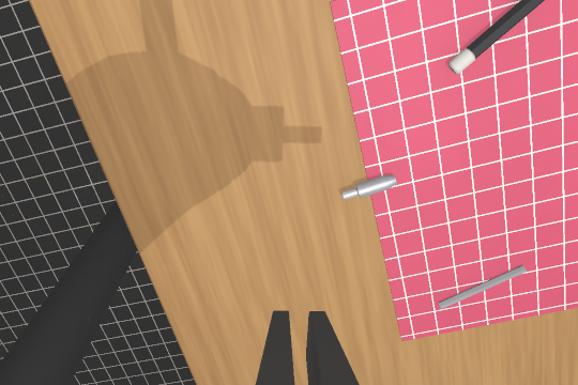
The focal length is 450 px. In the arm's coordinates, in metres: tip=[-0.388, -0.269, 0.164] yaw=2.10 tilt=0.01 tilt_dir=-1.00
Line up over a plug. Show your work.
Plug: at (370, 187)
Going straight down, the gripper lands at: (284, 131)
Gap right in the picture ≈ 0.058 m
Gap up in the picture ≈ -0.034 m
Picture right, in the arm's axes = (cos(yaw), sin(yaw)) = (cos(2.10), sin(2.10)) = (-0.505, 0.863)
Picture up, in the arm's axes = (-sin(yaw), cos(yaw)) = (-0.863, -0.505)
Move = gap right * picture right + gap up * picture up = 0.058 * (-0.505, 0.863) + (-0.034) * (-0.863, -0.505) = (0.000, 0.067) m
Goal = tip + move = (-0.388, -0.269) + (0.000, 0.067) = (-0.388, -0.202) m
Distance to move = sqrt(0.000^2 + 0.067^2) = 0.067 m
Already lined up (within 0.02 m)? 0.067 >= 0.02, so no
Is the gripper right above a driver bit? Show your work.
Driver bit: at (483, 287)
Going straight down, the gripper lands at: (284, 131)
Gap right in the picture ≈ 0.152 m
Gap up in the picture ≈ -0.115 m
Picture right, in the arm's axes = (cos(yaw), sin(yaw)) = (cos(2.10), sin(2.10)) = (-0.505, 0.863)
Picture up, in the arm's axes = (-sin(yaw), cos(yaw)) = (-0.863, -0.505)
Move = gap right * picture right + gap up * picture up = 0.152 * (-0.505, 0.863) + (-0.115) * (-0.863, -0.505) = (0.022, 0.189) m
Goal = tip + move = (-0.388, -0.269) + (0.022, 0.189) = (-0.366, -0.080) m
Distance to move = sqrt(0.022^2 + 0.189^2) = 0.190 m
Lined up (within 0.02 m)? 0.190 >= 0.02, so no
